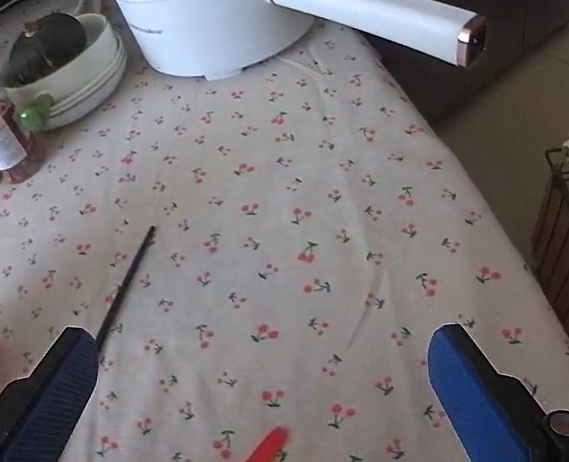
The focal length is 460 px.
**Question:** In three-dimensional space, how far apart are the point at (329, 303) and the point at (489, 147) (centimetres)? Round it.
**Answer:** 58 cm

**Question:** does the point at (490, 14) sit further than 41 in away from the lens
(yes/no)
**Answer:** No

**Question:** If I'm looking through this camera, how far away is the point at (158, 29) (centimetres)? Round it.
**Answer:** 42 cm

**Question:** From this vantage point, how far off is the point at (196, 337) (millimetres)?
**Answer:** 300 mm

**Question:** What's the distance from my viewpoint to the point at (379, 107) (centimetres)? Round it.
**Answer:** 40 cm

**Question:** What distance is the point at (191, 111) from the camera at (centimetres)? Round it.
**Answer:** 45 cm

